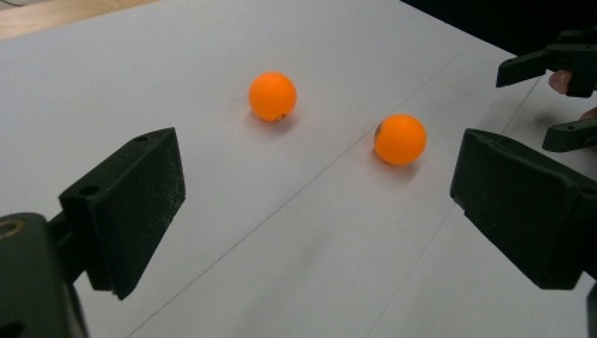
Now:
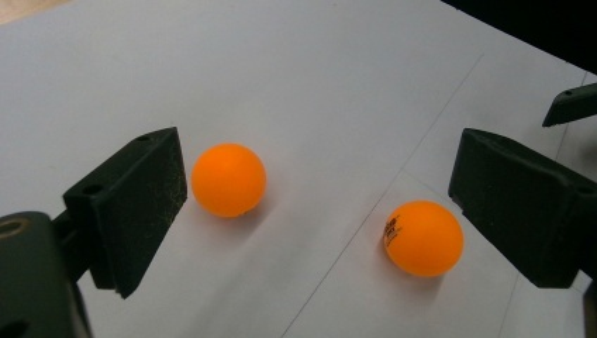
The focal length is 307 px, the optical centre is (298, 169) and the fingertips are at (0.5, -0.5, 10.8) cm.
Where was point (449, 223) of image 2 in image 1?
[417, 127]
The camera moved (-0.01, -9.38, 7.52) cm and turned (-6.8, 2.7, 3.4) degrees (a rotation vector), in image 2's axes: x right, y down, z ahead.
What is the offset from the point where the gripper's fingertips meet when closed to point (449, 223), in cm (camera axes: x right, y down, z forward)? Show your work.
In image 1: (417, 127)
Lens distortion: small
Without the rotation = (417, 127) rotated by (6.8, -2.7, -3.4) degrees = (400, 83)
Shift in y = 83 − 223 = -140 px
Pixels from centre = 83 − 169 = -86 px
Depth = (focal length × move down − pixels from centre × move ahead) / shift = (307 × (-9.38) − (-86) × 7.52) / (-140) = (-2879.66 − (-646.72)) / (-140) = -2232.94 / (-140) = 15.9 cm
Right of the camera = (x − centre x) × depth / focal length = (449 − 298) × 15.9 / 307 = 7.8 cm
Down from the camera = (y − centre y) × depth / focal length = (223 − 169) × 15.9 / 307 = 2.8 cm
Offset = (right, down, depth) − fingertips = (7.8, 2.8, 15.9) − (0.5, -0.5, 10.8) = (7.3, 3.3, 5.1) cm
Would the fingertips close on that exact spot? no
